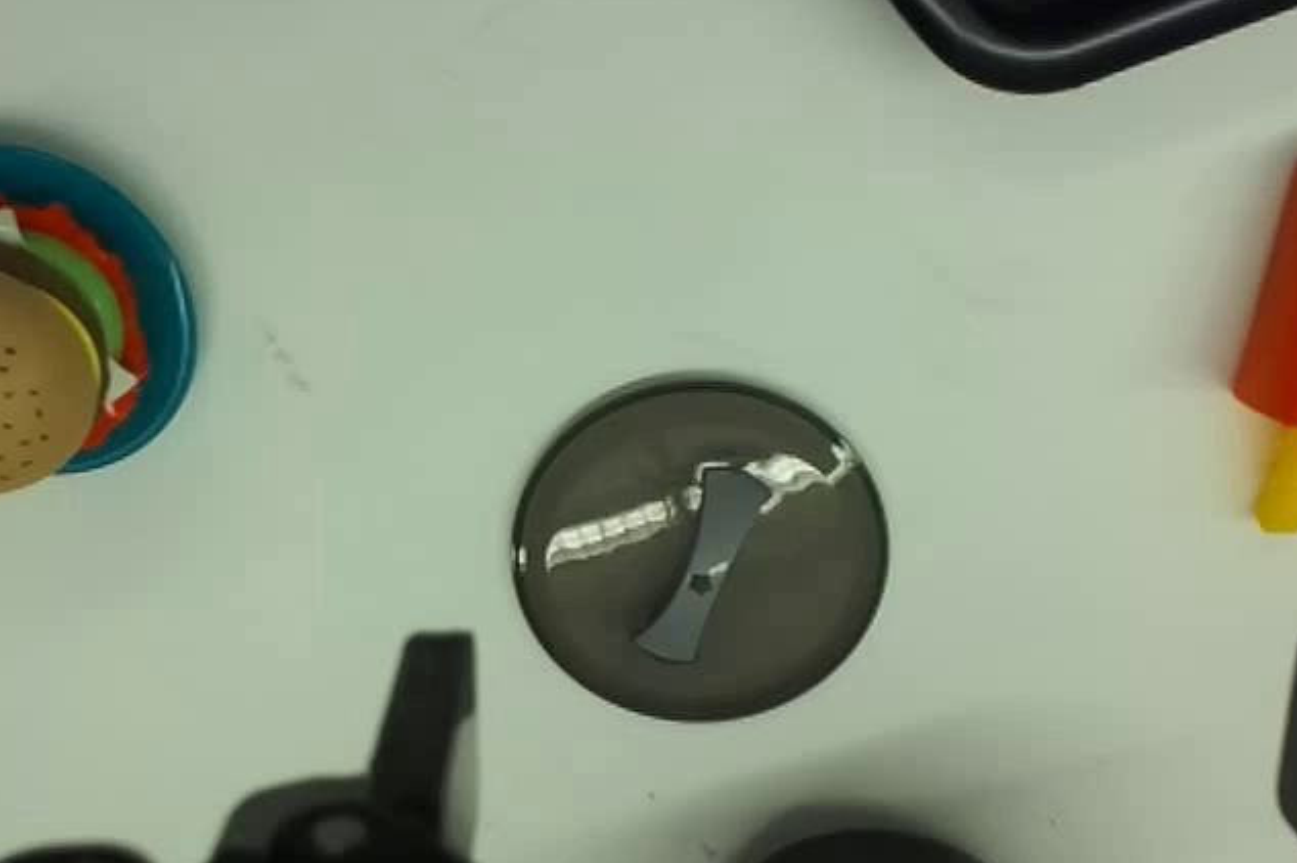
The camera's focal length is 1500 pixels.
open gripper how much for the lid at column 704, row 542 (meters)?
0.112 meters.
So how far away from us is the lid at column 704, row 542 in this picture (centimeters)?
44.2 centimeters.
